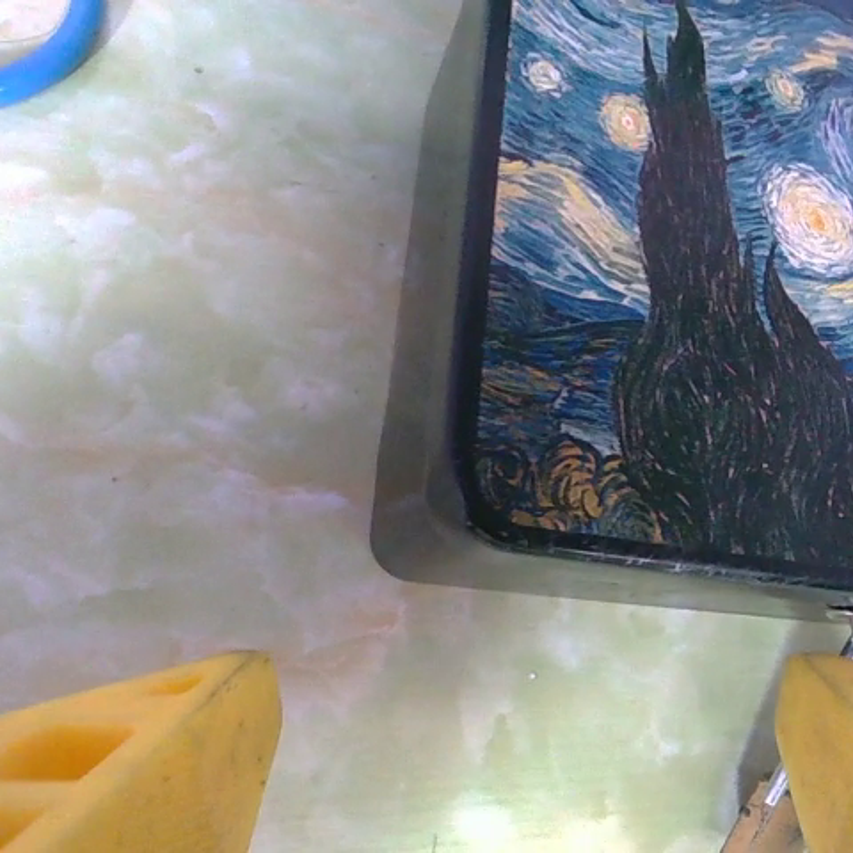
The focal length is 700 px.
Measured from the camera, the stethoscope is 19 cm away.
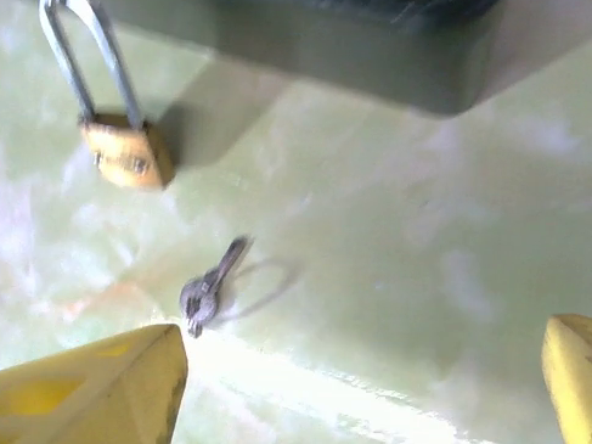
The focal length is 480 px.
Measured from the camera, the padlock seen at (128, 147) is 16 cm away.
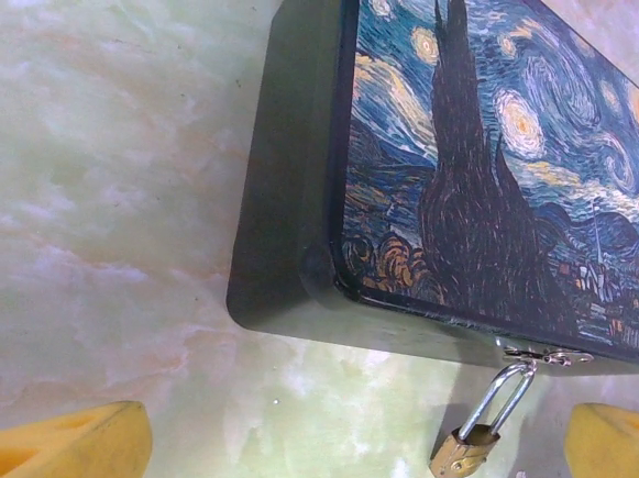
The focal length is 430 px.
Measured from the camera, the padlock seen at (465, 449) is 20 cm away.
